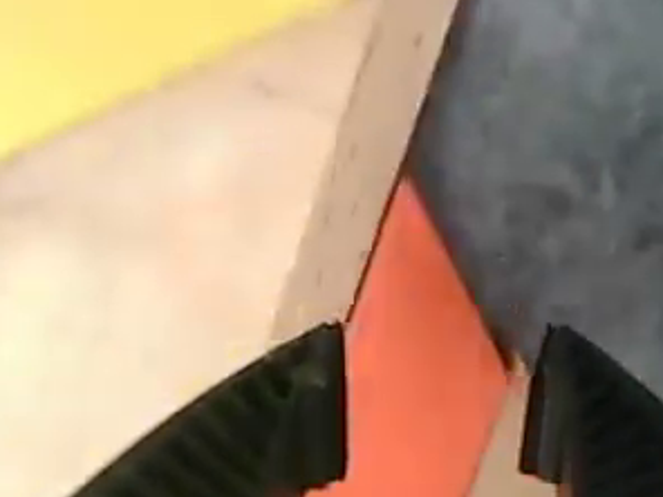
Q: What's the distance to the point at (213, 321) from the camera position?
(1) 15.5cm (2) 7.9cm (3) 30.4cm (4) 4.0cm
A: 1
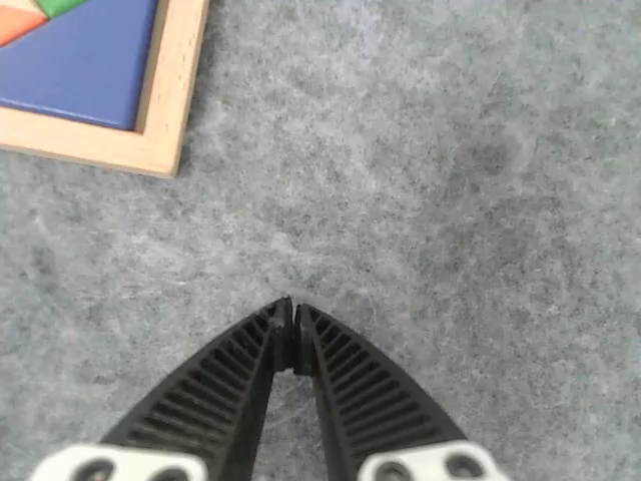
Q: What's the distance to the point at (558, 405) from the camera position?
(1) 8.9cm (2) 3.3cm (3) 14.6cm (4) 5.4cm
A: 3
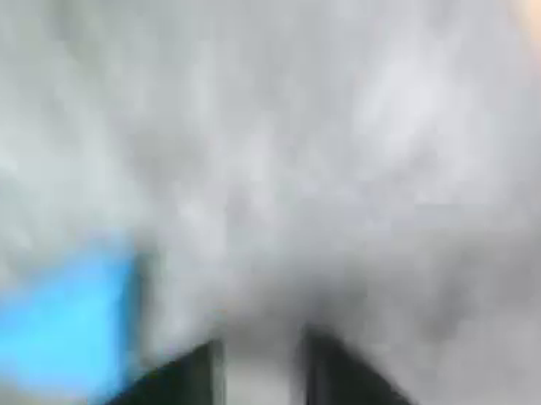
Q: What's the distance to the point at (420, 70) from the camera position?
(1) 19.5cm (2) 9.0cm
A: 2
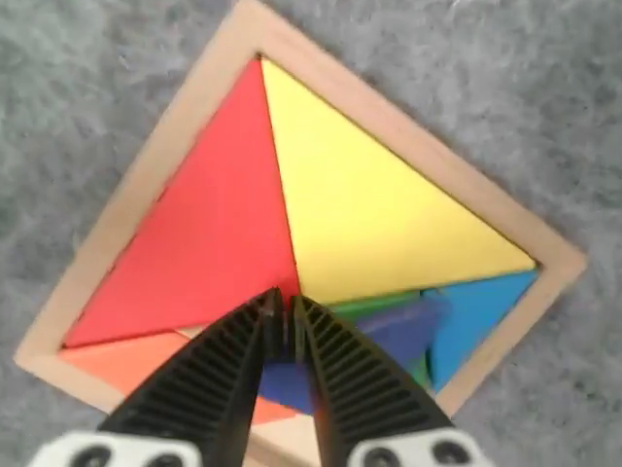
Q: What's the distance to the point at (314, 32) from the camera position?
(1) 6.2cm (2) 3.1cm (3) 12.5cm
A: 3
